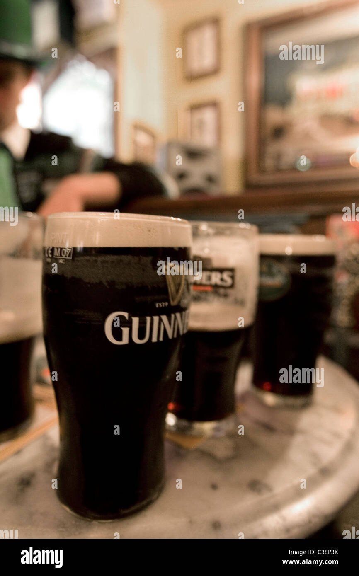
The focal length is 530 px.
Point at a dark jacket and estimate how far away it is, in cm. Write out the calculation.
Pixel: (73, 160)
Edge pixels: (14, 163), (162, 184)
Size in pixels = √((162 − 14)² + (184 − 163)²) = 149 px
Real size ≈ 35.6 cm
Distance from the camera = focal length × real size / size in pixels = 530 × 35.6 / 149 = 126.6 cm
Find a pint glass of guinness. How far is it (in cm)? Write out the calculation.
Pixel: (112, 353)
Edge pixels: (109, 519), (116, 215)
Size in pixels = √((116 − 109)² + (519 − 215)²) = 304 px
Real size ≈ 16.0 cm
Distance from the camera = focal length × real size / size in pixels = 530 × 16.0 / 304 = 27.9 cm
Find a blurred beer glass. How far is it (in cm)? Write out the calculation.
Pixel: (216, 327)
Edge pixels: (199, 434), (231, 223)
Size in pixels = √((231 − 199)² + (434 − 223)²) = 213 px
Real size ≈ 15.2 cm
Distance from the camera = focal length × real size / size in pixels = 530 × 15.2 / 213 = 37.8 cm
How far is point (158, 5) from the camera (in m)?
1.875
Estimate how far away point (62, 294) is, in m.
0.272
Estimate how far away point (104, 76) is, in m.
1.845
